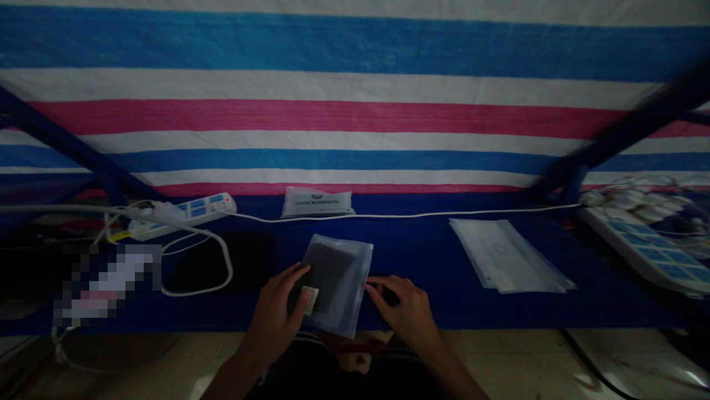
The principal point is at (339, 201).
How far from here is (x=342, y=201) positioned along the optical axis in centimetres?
47.4

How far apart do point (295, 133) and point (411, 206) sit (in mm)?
442

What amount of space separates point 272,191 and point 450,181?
1.744ft

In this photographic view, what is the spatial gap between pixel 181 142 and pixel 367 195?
19.78 inches

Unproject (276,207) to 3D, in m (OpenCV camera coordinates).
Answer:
(-0.192, 0.025, 0.541)

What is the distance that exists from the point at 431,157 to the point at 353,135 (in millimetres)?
222

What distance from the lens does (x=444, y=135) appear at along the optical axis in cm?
41.8

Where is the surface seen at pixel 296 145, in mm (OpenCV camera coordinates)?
(-103, -180, 433)

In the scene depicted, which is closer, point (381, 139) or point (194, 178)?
point (381, 139)

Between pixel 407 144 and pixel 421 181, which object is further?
pixel 421 181

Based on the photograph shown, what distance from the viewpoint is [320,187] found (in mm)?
532

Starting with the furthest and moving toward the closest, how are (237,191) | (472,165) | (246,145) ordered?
(237,191) > (472,165) > (246,145)

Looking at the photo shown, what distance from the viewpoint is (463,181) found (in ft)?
1.696

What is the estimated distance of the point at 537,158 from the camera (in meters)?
0.449

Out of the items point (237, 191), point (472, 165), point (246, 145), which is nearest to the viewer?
point (246, 145)

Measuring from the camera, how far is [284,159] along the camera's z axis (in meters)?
0.465

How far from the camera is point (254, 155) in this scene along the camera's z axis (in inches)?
17.89

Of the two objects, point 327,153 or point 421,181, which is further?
point 421,181

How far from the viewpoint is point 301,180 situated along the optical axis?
51.9cm

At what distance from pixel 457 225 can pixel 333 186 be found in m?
0.348

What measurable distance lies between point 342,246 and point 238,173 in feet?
1.271

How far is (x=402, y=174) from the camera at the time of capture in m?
0.513

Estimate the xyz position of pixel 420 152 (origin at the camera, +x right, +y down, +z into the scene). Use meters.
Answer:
(0.209, -0.166, 0.457)
